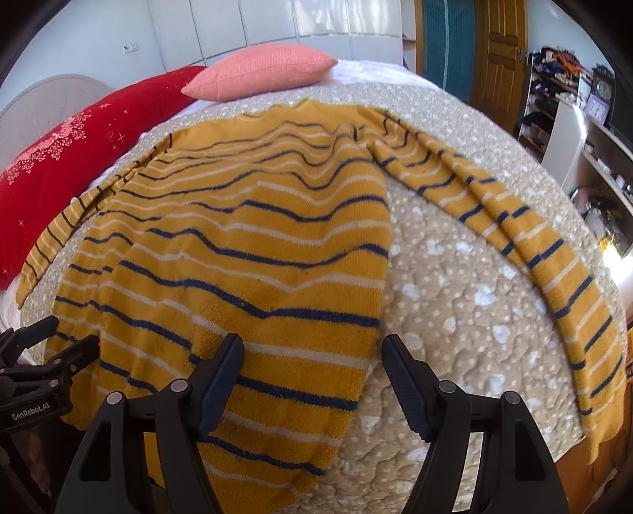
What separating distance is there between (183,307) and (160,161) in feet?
0.906

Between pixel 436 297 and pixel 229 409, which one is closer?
pixel 229 409

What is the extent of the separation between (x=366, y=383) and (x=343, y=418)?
26 mm

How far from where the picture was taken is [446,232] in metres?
0.167

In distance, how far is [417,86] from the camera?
471 mm

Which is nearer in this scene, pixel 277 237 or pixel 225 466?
pixel 225 466

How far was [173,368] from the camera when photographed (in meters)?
0.124

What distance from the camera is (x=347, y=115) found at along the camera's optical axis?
299mm

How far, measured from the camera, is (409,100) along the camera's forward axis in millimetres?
385

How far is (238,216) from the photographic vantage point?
0.582ft

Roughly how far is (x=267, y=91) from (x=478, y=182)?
0.590 m

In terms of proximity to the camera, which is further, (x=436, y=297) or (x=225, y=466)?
(x=436, y=297)

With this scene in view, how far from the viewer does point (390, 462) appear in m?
0.095

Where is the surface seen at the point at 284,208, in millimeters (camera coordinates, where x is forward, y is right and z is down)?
(175, -21, -47)

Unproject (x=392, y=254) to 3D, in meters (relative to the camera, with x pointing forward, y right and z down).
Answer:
(0.160, 0.055, -0.011)

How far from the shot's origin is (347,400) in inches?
4.06

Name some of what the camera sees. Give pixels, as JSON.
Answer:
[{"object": "wooden door", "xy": [503, 51]}, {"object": "clock", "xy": [603, 89]}]

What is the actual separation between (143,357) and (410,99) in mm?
596
